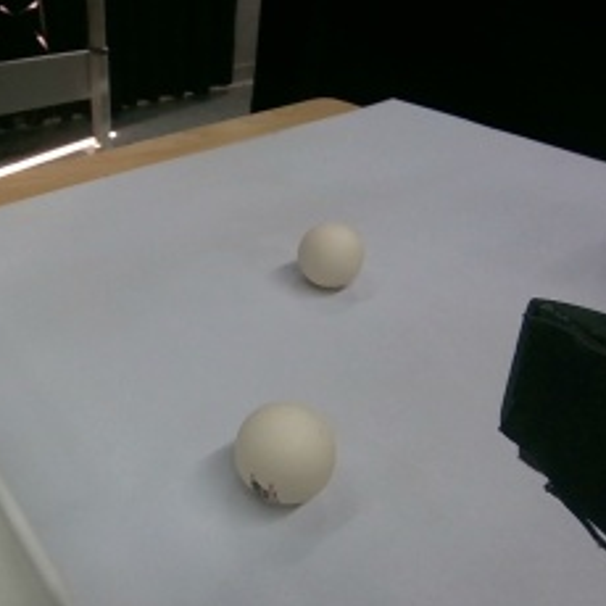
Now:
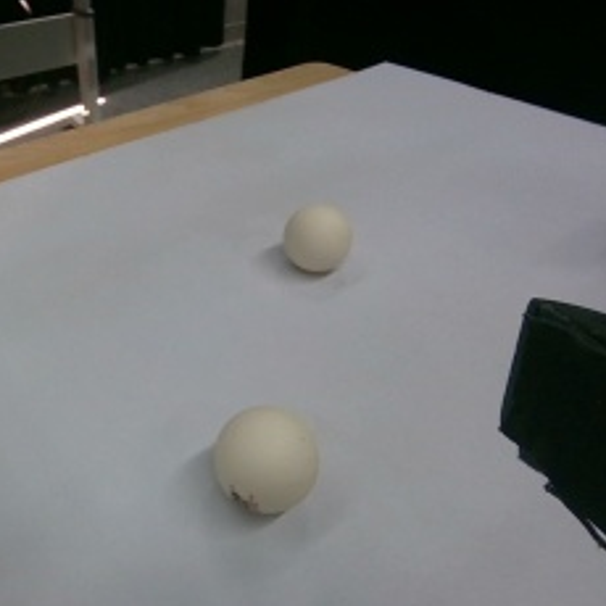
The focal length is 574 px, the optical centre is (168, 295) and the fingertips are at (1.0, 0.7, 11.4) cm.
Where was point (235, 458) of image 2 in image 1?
[255, 450]
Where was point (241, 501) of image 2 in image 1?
[261, 491]
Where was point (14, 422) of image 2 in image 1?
[36, 417]
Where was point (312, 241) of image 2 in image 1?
[325, 256]
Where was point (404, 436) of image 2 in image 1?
[415, 437]
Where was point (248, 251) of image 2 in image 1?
[264, 267]
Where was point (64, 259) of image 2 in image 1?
[85, 270]
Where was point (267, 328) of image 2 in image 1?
[282, 337]
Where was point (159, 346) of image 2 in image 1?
[178, 351]
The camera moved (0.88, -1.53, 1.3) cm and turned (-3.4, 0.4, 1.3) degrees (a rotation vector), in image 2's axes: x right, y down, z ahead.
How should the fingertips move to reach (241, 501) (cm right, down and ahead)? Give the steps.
In image 1: (261, 491)
Lens distortion: small
With the camera's turn undone = (261, 491) rotated by (3.4, -0.4, -1.3) degrees = (259, 451)
Disparity in y = 451 - 501 = -50 px
Pixels from centre = 451 - 295 = 156 px
Depth = (focal length * move down - pixels from centre * move ahead) / disparity = (574 * (-1.53) - 156 * 1.3) / (-50) = (-878.22 - 202.8) / (-50) = -1081.02 / (-50) = 21.6 cm
Right of the camera = (x - centre x) * depth / focal length = (241 - 168) * 21.6 / 574 = 2.7 cm
Down from the camera = (y - centre y) * depth / focal length = (501 - 295) * 21.6 / 574 = 7.8 cm
From the fingertips = (right, down, depth) - fingertips = (2.7, 7.8, 21.6) - (1.0, 0.7, 11.4) = (1.7, 7.1, 10.2) cm
Between the fingers? no
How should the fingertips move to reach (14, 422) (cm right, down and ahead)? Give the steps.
In image 1: (36, 417)
Lens distortion: small
With the camera's turn undone = (36, 417) rotated by (3.4, -0.4, -1.3) degrees = (36, 385)
Disparity in y = 385 - 422 = -37 px
Pixels from centre = 385 - 295 = 90 px
Depth = (focal length * move down - pixels from centre * move ahead) / disparity = (574 * (-1.53) - 90 * 1.3) / (-37) = (-878.22 - 117) / (-37) = -995.22 / (-37) = 26.9 cm
Right of the camera = (x - centre x) * depth / focal length = (14 - 168) * 26.9 / 574 = -7.2 cm
Down from the camera = (y - centre y) * depth / focal length = (422 - 295) * 26.9 / 574 = 6.0 cm
From the fingertips = (right, down, depth) - fingertips = (-7.2, 6.0, 26.9) - (1.0, 0.7, 11.4) = (-8.2, 5.3, 15.5) cm
Between the fingers? no
